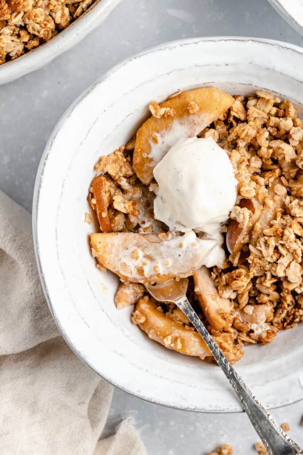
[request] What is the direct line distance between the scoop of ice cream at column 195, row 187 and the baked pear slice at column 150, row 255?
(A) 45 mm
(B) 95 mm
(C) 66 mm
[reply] A
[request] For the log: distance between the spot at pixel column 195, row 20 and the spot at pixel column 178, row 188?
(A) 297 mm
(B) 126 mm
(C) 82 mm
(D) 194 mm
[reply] B
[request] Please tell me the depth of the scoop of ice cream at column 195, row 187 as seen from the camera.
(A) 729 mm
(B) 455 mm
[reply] B
